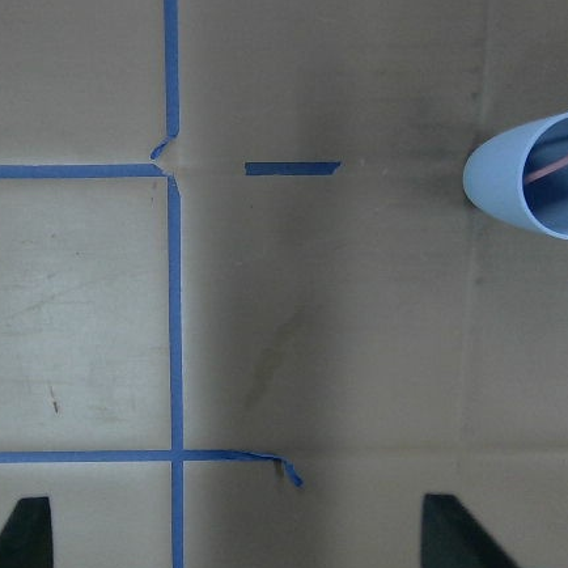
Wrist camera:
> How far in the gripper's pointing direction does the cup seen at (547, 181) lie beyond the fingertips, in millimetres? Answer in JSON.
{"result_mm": 302}
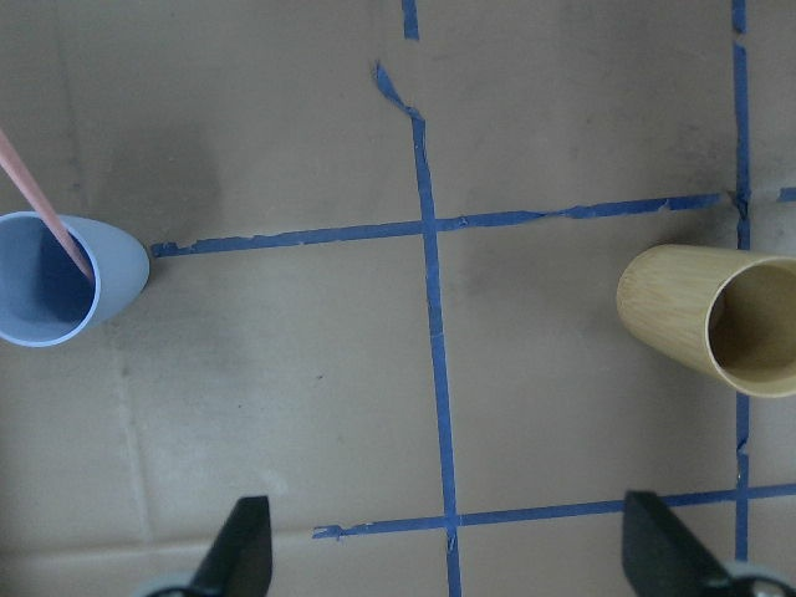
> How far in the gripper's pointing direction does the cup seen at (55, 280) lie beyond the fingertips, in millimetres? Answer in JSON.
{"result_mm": 244}
